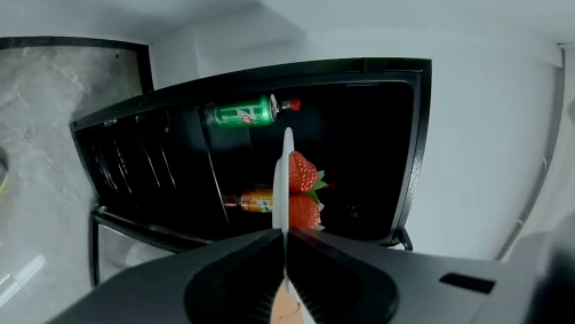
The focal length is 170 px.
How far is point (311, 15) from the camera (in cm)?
54.1
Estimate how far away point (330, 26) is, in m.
0.54
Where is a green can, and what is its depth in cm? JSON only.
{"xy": [261, 111], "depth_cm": 30.1}
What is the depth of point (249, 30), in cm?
60.4
